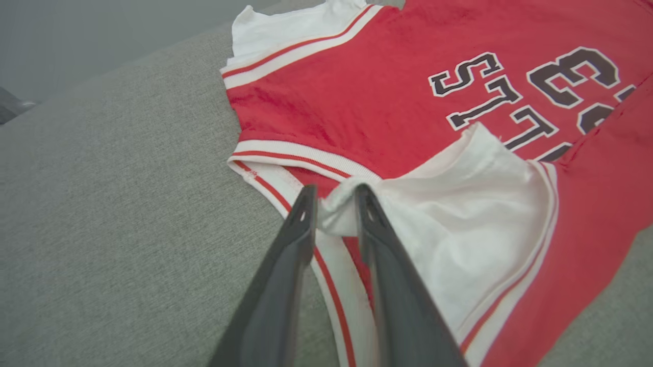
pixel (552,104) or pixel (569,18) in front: Pixel (552,104).
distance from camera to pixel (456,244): 12.7 centimeters.
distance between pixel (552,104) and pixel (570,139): 3.1 centimeters.
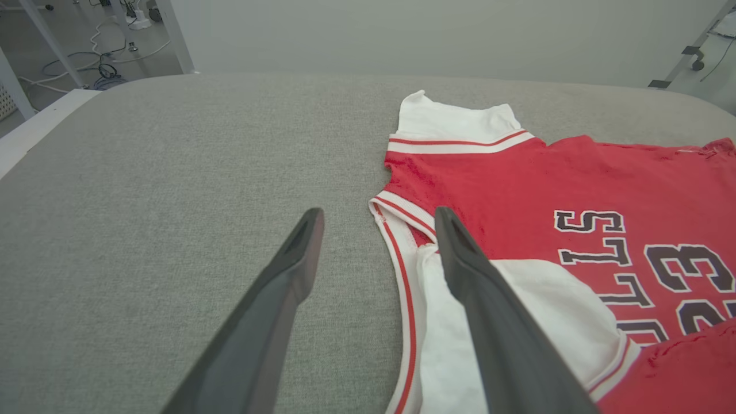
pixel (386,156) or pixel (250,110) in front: Pixel (386,156).
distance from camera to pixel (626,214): 24.9 centimeters.
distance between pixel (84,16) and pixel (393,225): 243.6 centimeters.
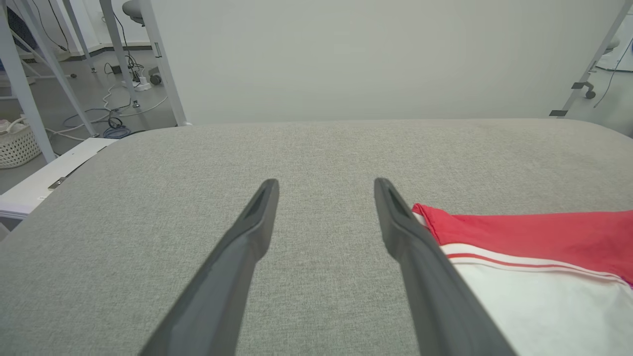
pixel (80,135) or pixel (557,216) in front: Pixel (557,216).
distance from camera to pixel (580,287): 19.8 centimeters.
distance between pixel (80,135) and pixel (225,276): 157.1 centimeters.
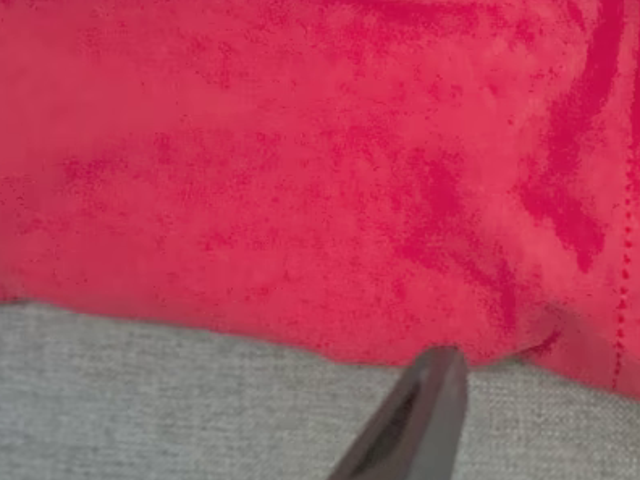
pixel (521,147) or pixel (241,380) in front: Pixel (521,147).
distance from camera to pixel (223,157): 15.4 centimeters.
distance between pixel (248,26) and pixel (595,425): 9.7 centimeters.
